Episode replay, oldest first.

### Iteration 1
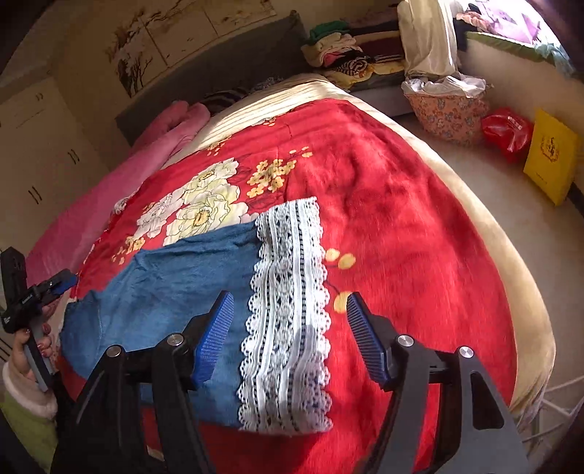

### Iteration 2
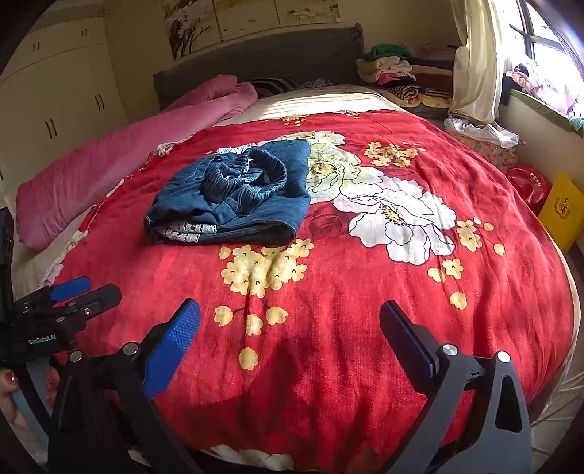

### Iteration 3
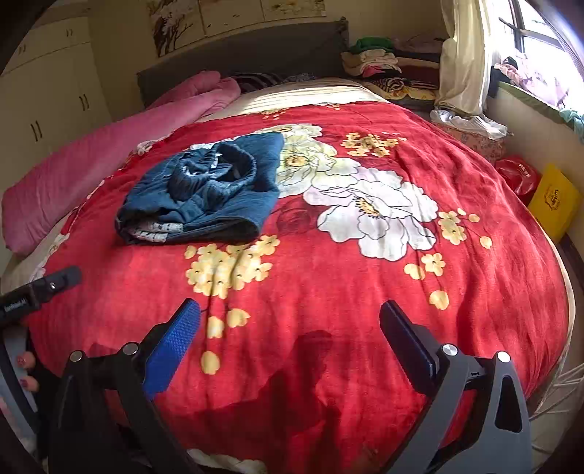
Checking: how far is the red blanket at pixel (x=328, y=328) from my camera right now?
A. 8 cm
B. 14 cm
B. 14 cm
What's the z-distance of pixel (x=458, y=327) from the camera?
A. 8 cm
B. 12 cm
B. 12 cm
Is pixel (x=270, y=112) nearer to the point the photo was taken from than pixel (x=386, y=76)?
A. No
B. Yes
B. Yes
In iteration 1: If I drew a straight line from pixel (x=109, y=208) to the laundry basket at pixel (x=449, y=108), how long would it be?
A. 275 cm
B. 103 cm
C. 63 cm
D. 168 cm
D. 168 cm
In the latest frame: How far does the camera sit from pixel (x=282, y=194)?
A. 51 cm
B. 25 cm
B. 25 cm
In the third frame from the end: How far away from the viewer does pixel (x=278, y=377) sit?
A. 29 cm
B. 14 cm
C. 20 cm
B. 14 cm
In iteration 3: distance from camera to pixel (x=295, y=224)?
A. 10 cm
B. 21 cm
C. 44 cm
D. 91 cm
B. 21 cm
